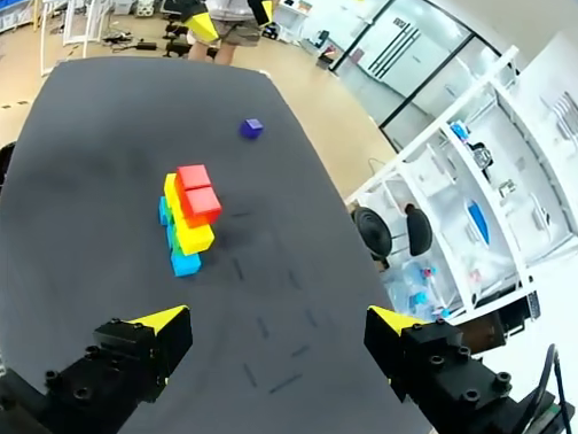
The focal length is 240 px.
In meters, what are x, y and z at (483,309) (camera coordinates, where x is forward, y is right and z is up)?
(1.017, 1.157, -0.536)

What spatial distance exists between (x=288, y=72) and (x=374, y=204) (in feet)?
6.795

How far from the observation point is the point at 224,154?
43.8 cm

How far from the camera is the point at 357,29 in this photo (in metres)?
2.839

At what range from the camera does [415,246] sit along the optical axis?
1.107 m

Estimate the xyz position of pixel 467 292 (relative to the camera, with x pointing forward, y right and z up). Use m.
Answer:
(1.119, 1.075, -0.442)

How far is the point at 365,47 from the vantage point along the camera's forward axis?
286.9cm

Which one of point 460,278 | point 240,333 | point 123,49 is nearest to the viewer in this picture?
point 240,333

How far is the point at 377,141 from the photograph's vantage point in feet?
9.474

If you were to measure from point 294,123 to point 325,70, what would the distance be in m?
3.604

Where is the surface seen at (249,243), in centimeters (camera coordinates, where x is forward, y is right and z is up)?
(37.1, -6.1, -4.1)

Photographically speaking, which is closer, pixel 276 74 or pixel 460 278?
pixel 460 278

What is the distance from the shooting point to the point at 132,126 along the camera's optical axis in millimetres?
356

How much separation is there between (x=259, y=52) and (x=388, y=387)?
3.435 m

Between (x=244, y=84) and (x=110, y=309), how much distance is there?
63.3cm

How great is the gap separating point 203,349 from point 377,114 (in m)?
3.617

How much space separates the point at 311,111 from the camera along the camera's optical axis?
234.8 cm

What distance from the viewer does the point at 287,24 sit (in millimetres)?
3310

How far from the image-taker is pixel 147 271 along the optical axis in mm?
267

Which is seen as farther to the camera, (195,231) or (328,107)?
(328,107)

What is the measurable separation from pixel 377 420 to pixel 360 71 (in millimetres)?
3963

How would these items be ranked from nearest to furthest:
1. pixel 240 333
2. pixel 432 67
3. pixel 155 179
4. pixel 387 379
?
pixel 240 333 → pixel 155 179 → pixel 387 379 → pixel 432 67
